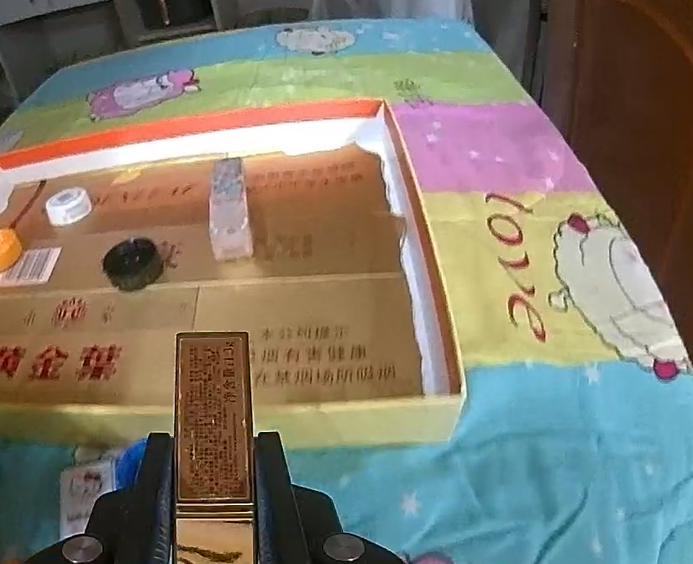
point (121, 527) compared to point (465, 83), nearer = point (121, 527)
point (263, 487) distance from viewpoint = 0.10 m
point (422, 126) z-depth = 0.37 m
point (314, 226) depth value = 0.28 m
